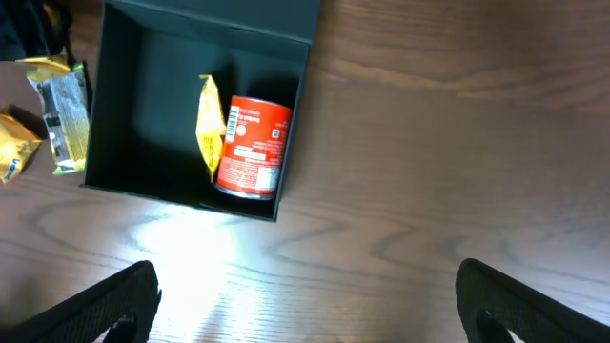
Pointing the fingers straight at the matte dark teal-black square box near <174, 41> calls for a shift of 6.0 inches left and 2.3 inches up.
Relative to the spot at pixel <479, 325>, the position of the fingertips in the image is higher.
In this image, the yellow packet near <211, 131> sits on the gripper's left.
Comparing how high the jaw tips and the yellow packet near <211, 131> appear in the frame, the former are lower.
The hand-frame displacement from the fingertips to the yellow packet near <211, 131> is 4.0 inches left, 1.2 inches down and 10.0 inches forward.
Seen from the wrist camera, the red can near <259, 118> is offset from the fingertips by 1.7 inches left.
